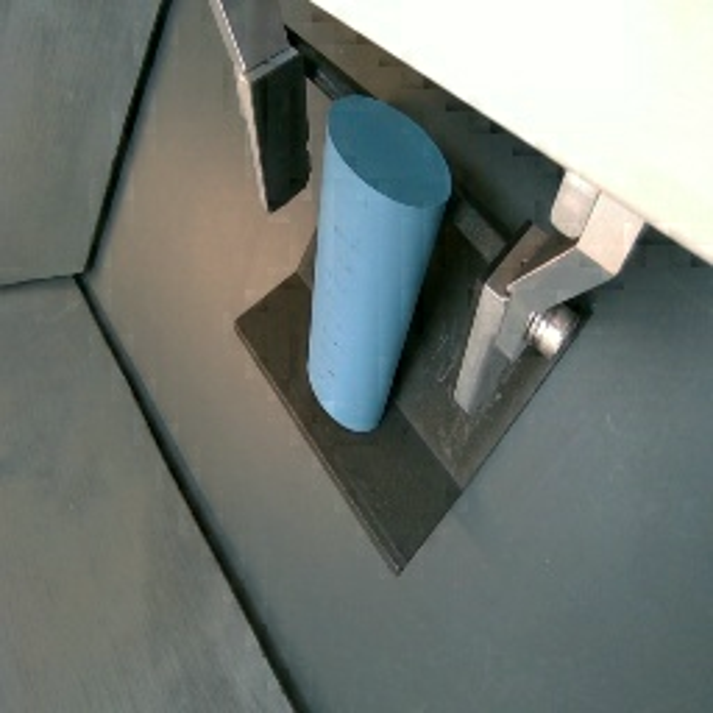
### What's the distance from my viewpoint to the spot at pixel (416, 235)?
12.5 centimeters

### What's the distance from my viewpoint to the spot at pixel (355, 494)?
18.9 centimeters

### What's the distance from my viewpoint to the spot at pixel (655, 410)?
15.9 centimeters

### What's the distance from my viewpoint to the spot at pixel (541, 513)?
18.2 centimeters

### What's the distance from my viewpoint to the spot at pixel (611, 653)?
17.2 centimeters

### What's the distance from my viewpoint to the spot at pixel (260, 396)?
26.3 centimeters

